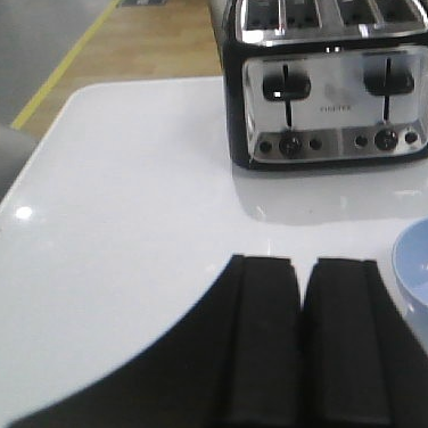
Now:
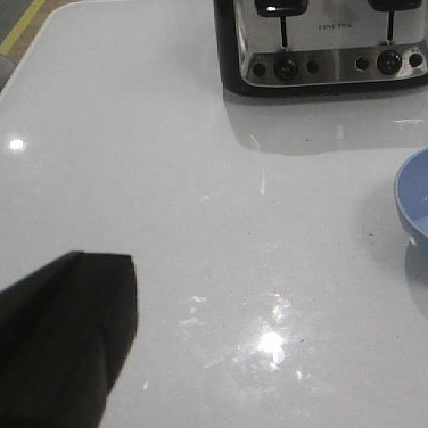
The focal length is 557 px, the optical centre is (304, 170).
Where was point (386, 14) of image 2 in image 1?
[382, 98]
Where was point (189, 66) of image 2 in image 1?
[200, 143]
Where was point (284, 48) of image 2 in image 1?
[288, 128]
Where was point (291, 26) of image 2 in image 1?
[295, 109]
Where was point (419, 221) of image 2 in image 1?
[416, 288]
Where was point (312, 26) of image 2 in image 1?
[314, 109]
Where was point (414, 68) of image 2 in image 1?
[410, 145]
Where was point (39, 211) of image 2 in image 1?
[57, 281]
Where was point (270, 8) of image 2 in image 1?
[276, 94]
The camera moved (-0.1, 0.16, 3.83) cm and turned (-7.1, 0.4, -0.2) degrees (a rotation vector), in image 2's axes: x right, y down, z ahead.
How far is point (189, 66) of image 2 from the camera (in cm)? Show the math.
In image 1: (200, 143)
Lens distortion: small
Without the rotation = (200, 143) rotated by (7.1, -0.4, 0.2) degrees = (195, 73)
Shift in y = 73 − 66 = 7 px, too small to triangulate
Estimated depth ≈ 73.1 cm
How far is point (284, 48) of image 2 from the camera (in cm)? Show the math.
In image 1: (288, 128)
Lens distortion: small
Without the rotation = (288, 128) rotated by (7.1, -0.4, 0.2) degrees = (284, 57)
Shift in y = 57 − 48 = 9 px, too small to triangulate
Estimated depth ≈ 61.7 cm
